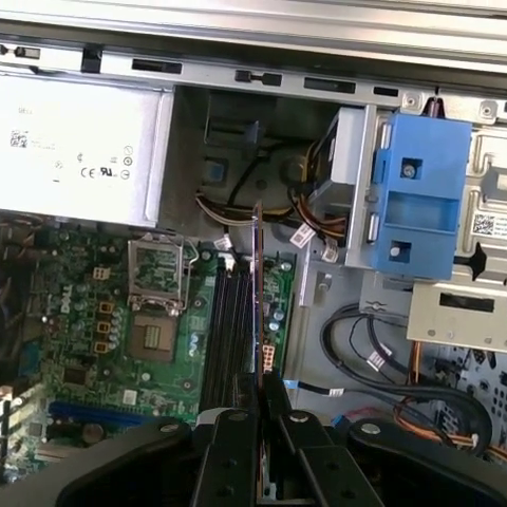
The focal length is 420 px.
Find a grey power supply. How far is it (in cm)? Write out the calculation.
Pixel: (51, 148)
Opposite edges: (47, 214), (63, 83)
Size in pixels = √((63 - 47)² + (214 - 83)²) = 132 px
Real size ≈ 7.5 cm
Distance = focal length × real size / size in pixels = 420 × 7.5 / 132 = 23.9 cm
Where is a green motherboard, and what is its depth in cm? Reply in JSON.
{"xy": [93, 318], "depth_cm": 38.1}
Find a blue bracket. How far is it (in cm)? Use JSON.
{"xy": [419, 190], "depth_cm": 21.2}
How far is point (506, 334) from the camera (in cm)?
22.1
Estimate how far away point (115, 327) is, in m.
0.373
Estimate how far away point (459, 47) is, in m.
0.206
